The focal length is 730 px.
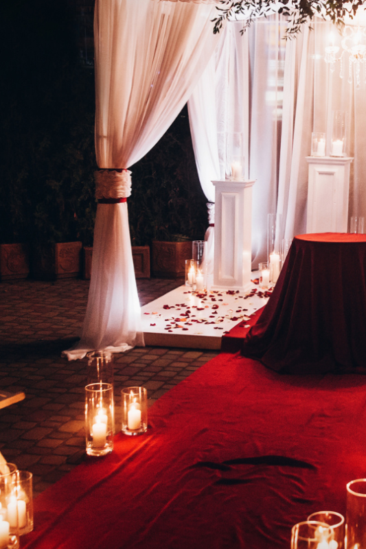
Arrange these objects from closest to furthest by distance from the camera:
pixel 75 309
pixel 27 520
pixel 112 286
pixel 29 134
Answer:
pixel 27 520
pixel 112 286
pixel 75 309
pixel 29 134

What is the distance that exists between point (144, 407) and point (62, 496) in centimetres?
78

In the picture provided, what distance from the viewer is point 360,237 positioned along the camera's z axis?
5203mm

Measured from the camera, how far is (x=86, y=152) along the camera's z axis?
8.44m

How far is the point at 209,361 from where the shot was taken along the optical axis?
5.08 meters

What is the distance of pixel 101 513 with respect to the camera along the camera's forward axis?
115 inches

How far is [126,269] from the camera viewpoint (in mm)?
5302

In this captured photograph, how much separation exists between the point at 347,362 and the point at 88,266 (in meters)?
4.15

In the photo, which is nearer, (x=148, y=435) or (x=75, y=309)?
(x=148, y=435)

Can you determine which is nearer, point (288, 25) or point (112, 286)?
point (112, 286)

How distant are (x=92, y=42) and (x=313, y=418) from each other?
20.7 ft

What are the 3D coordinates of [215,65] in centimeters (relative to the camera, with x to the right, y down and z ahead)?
(34, -213, 743)

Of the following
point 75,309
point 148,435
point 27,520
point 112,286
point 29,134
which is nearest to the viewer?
point 27,520

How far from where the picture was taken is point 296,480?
3.20 m

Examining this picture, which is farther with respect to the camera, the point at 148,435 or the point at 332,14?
the point at 332,14

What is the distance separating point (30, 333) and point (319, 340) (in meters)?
2.41

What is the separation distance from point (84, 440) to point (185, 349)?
6.00 feet

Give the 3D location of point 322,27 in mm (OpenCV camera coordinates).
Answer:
(1442, -2559, 7536)

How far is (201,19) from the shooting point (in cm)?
551

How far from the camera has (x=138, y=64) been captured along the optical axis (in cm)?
528

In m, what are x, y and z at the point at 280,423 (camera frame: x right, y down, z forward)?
(0.52, 0.80, 3.89)

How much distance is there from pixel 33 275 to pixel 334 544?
651cm

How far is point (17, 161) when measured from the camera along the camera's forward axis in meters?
8.28
